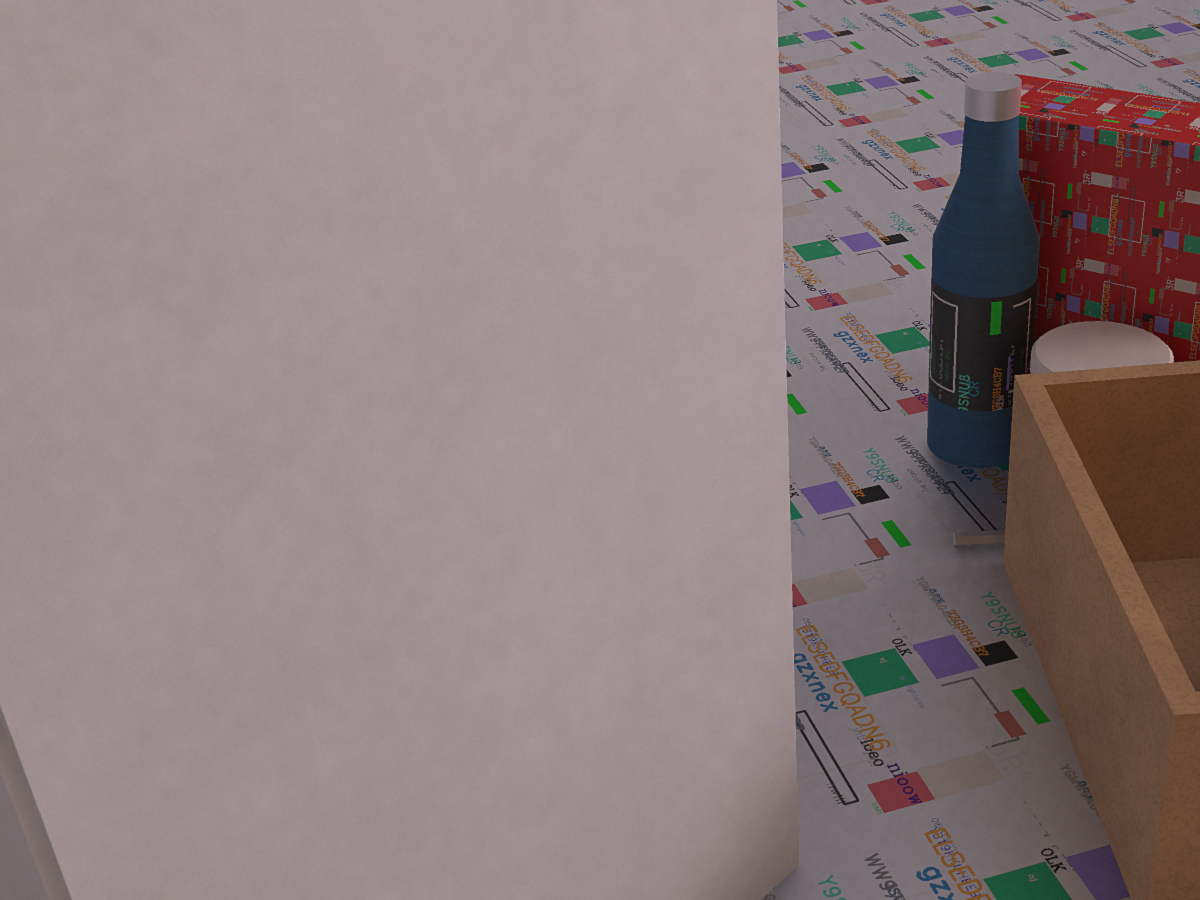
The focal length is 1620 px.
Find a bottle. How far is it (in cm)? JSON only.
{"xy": [982, 284], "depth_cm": 91.2}
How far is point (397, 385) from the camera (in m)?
0.453
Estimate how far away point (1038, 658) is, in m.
0.827
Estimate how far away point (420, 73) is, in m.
0.423
